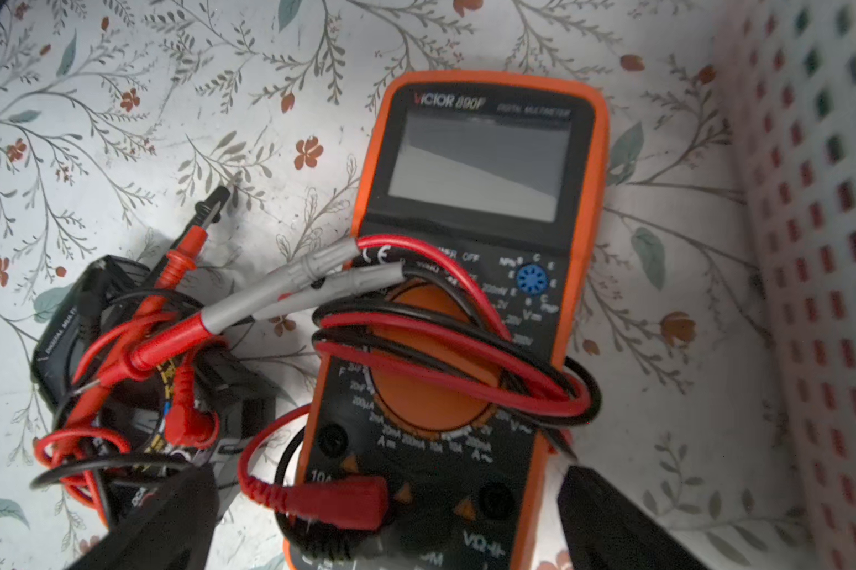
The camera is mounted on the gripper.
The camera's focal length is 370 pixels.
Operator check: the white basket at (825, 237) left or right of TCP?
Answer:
Pretty sure it's right.
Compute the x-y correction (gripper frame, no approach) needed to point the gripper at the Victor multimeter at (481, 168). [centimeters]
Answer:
The in-plane displacement from the gripper axis to the Victor multimeter at (481, 168) amounts to 2.9cm right and 6.2cm up.
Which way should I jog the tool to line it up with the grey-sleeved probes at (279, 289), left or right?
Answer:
It's left for the grey-sleeved probes at (279, 289).
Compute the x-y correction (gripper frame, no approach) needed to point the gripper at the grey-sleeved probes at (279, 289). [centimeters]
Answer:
It's 4.1cm left and 2.6cm up in the gripper's frame.
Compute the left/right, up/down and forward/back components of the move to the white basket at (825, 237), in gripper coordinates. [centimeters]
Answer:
In the gripper's frame, the offset from the fingertips to the white basket at (825, 237) is 11.7cm right, 5.2cm up and 3.3cm forward.
